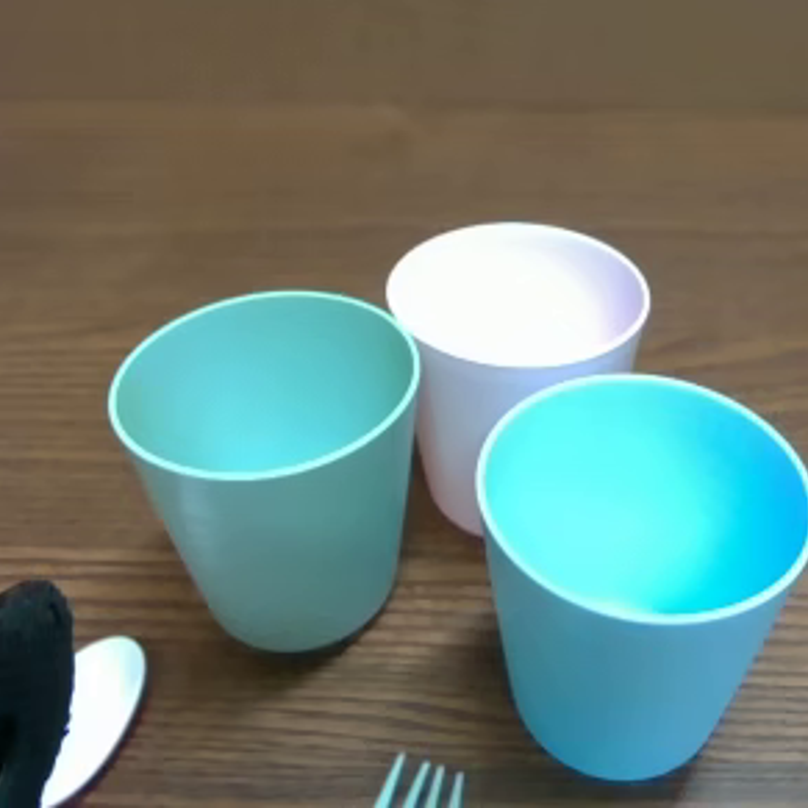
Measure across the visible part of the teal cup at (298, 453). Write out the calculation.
Actual span ≈ 9.9 cm
Opposite edges: (220, 303), (379, 609)
Apparent span = √((379 − 220)² + (609 − 303)²) = 345 px
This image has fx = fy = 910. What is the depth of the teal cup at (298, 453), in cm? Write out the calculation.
Distance = focal length × actual span / apparent span = 910 × 9.9 / 345 = 26.1 cm
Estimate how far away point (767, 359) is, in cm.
38.2
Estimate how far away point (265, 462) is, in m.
0.286
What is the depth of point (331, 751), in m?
0.237
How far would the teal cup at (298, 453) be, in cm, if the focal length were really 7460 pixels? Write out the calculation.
Distance = focal length × actual span / apparent span = 7460 × 9.9 / 345 = 214.1 cm
